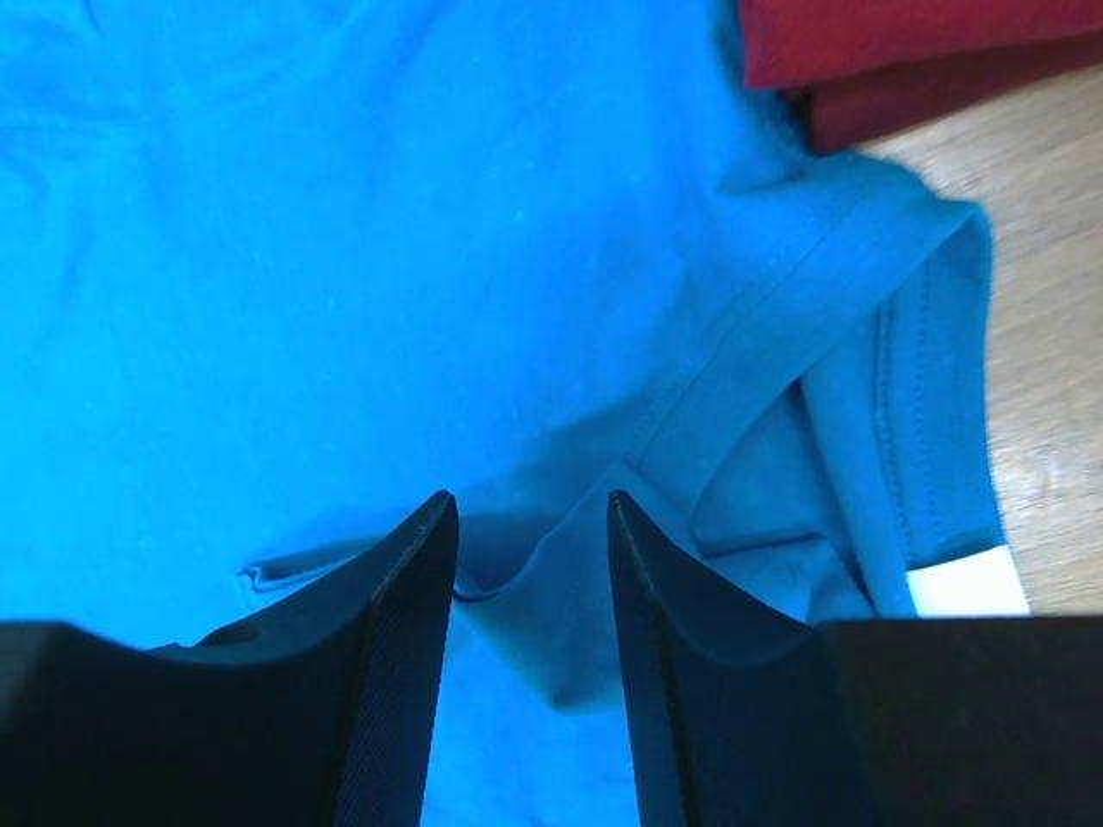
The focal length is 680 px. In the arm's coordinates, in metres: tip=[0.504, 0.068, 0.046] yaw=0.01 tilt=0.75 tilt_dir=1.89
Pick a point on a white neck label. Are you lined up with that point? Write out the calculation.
White neck label: pixel (965, 588)
Going straight down, the gripper lands at: (560, 477)
Error right in the picture ~ 0.094 m
Error up in the picture ~ -0.018 m
Picture right, in the arm's axes = (cos(yaw), sin(yaw)) = (cos(0.01), sin(0.01)) = (1.000, 0.010)
Picture up, in the arm's axes = (-sin(yaw), cos(yaw)) = (-0.010, 1.000)
Move = error right * picture right + error up * picture up = 0.094 * (1.000, 0.010) + (-0.018) * (-0.010, 1.000) = (0.094, -0.017) m
Target = tip + move = (0.504, 0.068) + (0.094, -0.017) = (0.598, 0.051) m
Distance to move = sqrt(0.094**2 + (-0.017)**2) = 0.096 m
Lined up (within 0.02 m)? 0.096 >= 0.02, so no
